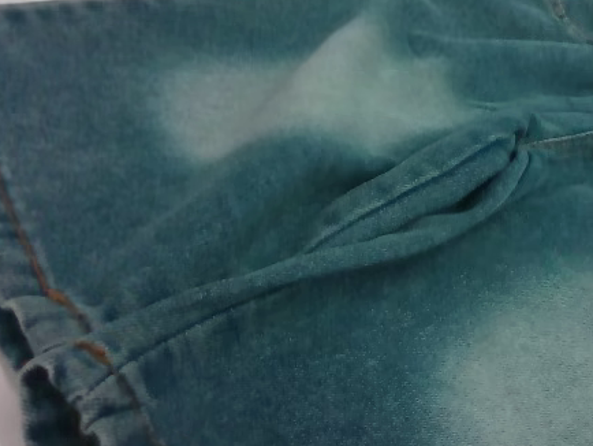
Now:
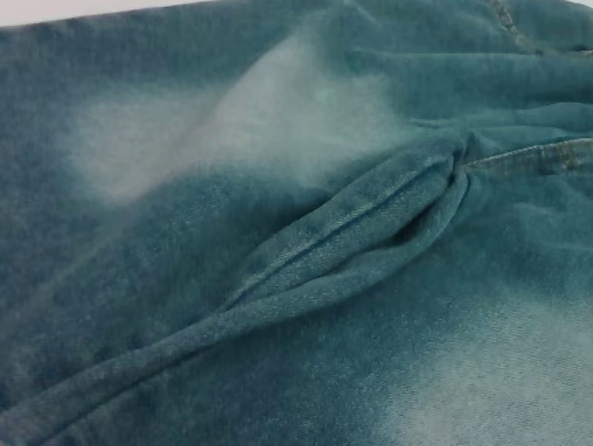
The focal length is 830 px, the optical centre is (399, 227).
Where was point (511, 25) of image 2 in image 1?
[564, 15]
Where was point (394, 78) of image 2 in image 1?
[454, 61]
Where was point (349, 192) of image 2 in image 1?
[417, 159]
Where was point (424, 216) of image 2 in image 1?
[486, 187]
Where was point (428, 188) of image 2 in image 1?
[491, 161]
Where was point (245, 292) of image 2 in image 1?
[321, 241]
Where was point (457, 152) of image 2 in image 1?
[518, 131]
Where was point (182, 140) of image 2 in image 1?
[259, 107]
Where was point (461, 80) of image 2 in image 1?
[519, 66]
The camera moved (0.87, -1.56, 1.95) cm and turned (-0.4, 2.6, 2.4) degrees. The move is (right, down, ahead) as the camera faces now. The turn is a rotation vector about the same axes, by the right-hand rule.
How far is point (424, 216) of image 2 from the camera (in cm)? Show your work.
Match in image 1: (486, 187)
Lens distortion: small
With the camera's turn undone = (486, 187) rotated by (0.4, -2.6, -2.4) degrees = (446, 179)
Disparity in y = 179 - 216 = -37 px
Pixels from centre = 179 - 227 = -48 px
Depth = (focal length * move down - pixels from centre * move ahead) / disparity = (830 * (-1.56) - (-48) * 1.95) / (-37) = (-1294.8 - (-93.6)) / (-37) = -1201.2 / (-37) = 32.5 cm
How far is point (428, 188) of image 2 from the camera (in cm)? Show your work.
Match in image 1: (491, 161)
Lens distortion: small
With the camera's turn undone = (491, 161) rotated by (0.4, -2.6, -2.4) degrees = (450, 152)
Disparity in y = 152 - 188 = -36 px
Pixels from centre = 152 - 227 = -75 px
Depth = (focal length * move down - pixels from centre * move ahead) / disparity = (830 * (-1.56) - (-75) * 1.95) / (-36) = (-1294.8 - (-146.25)) / (-36) = -1148.55 / (-36) = 31.9 cm
